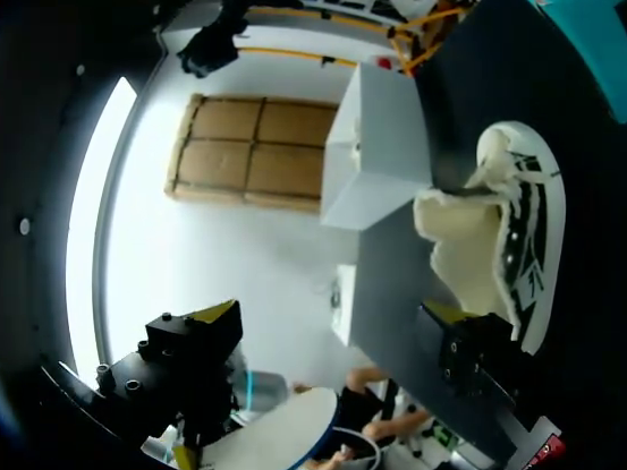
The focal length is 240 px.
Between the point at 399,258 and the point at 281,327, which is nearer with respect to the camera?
the point at 399,258

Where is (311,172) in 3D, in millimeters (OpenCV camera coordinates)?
(-17, -392, 1482)

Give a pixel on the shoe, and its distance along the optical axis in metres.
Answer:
[511, 236], 0.131 metres

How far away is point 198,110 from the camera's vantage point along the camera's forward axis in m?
1.49

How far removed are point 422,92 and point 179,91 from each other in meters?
2.11

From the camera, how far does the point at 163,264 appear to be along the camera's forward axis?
4.873 feet

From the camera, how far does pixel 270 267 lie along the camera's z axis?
5.078 feet

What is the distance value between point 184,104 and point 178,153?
56.5 centimetres

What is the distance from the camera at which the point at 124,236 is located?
4.857ft

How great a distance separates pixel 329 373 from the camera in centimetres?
153.5

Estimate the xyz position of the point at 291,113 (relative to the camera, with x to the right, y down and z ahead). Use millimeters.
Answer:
(-160, -839, 1518)

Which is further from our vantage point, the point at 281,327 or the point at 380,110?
the point at 281,327

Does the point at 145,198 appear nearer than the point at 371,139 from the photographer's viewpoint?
No

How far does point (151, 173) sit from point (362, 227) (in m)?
1.72

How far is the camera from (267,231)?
156.5cm

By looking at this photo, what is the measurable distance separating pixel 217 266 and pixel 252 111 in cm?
110.4

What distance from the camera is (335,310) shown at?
1511 mm

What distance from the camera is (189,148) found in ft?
4.79
